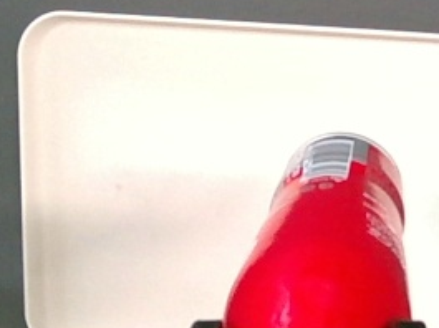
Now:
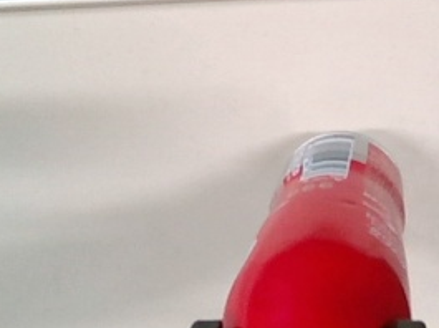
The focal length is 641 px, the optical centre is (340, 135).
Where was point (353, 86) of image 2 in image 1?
[428, 104]
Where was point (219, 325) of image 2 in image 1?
on the gripper
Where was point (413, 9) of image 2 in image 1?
out of view
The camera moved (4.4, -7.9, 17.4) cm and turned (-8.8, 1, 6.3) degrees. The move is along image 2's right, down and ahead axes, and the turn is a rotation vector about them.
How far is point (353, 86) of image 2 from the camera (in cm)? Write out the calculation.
Same point in image 1: (428, 104)
Lens distortion: small
Without the rotation = (428, 104) rotated by (8.8, -1, -6.3) degrees = (409, -5)
Disparity in y = -5 − 86 = -91 px
Pixels from centre = -5 − 135 = -140 px
Depth = (focal length × move down − pixels from centre × move ahead) ÷ disparity = (641 × (-7.9) − (-140) × 17.4) ÷ (-91) = (-5063.9 − (-2436)) ÷ (-91) = -2627.9 ÷ (-91) = 28.9 cm
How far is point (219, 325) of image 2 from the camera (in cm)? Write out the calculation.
Same point in image 1: it moves with the camera, so can't triangulate
Depth ≈ 15.0 cm
